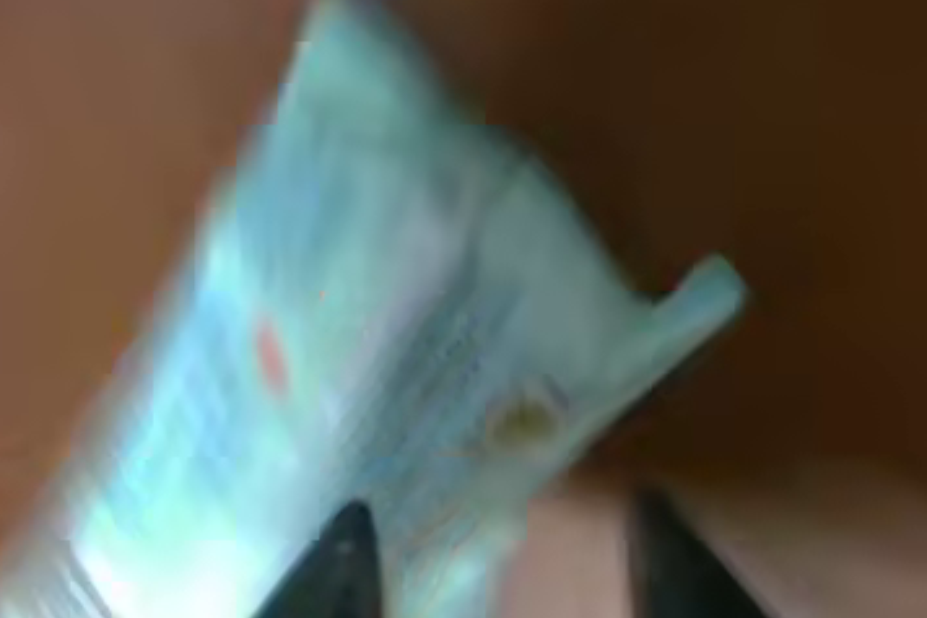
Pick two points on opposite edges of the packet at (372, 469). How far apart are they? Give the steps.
Physical size ≈ 7.4 cm
Edge pixels: (155, 312), (503, 563)
Apparent size = √((503 − 155)² + (563 − 312)²) = 429 px
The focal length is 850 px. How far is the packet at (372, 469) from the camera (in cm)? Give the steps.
Distance from the camera = focal length × physical size / apparent size = 850 × 7.4 / 429 = 14.7 cm
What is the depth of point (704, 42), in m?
0.13
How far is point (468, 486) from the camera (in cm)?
13.0
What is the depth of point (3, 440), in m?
0.16
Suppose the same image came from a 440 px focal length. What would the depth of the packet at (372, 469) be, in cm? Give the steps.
Distance from the camera = focal length × physical size / apparent size = 440 × 7.4 / 429 = 7.6 cm
